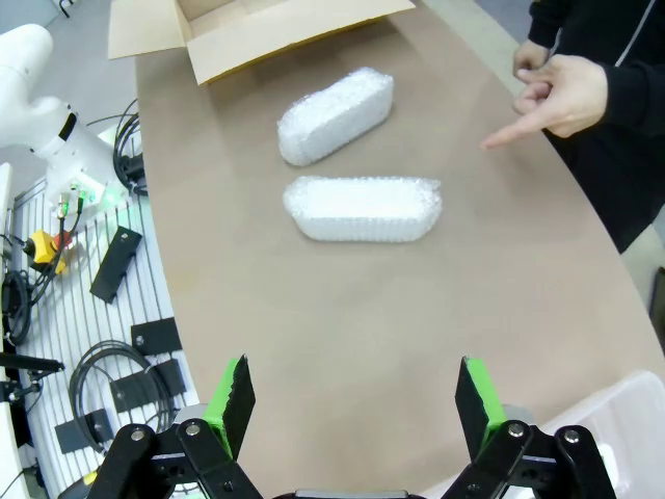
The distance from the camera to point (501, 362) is 40cm.
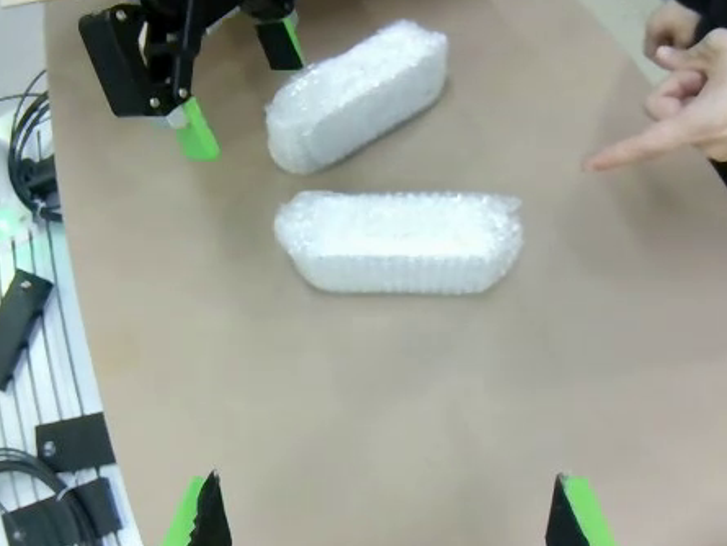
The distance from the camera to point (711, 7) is 56cm.
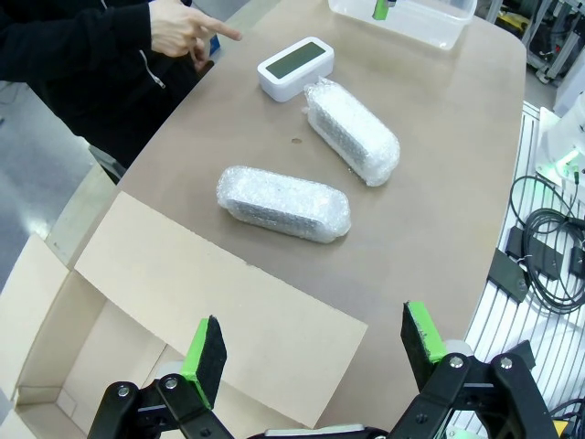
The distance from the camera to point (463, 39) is 60cm.
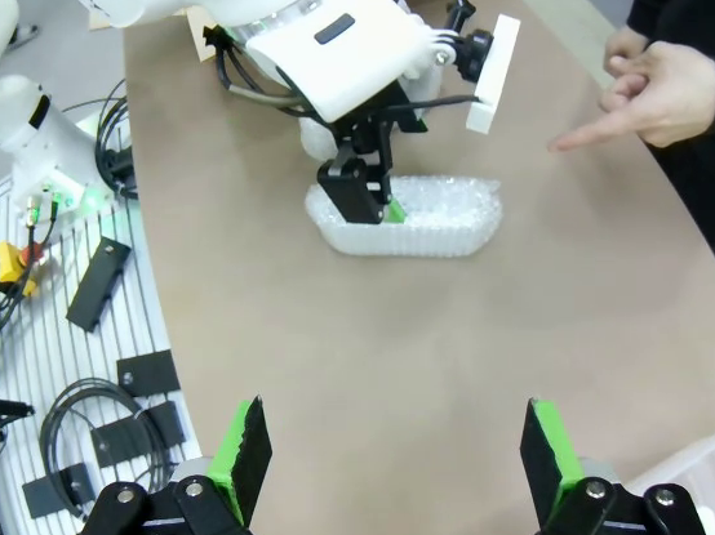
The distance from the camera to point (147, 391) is 59cm.
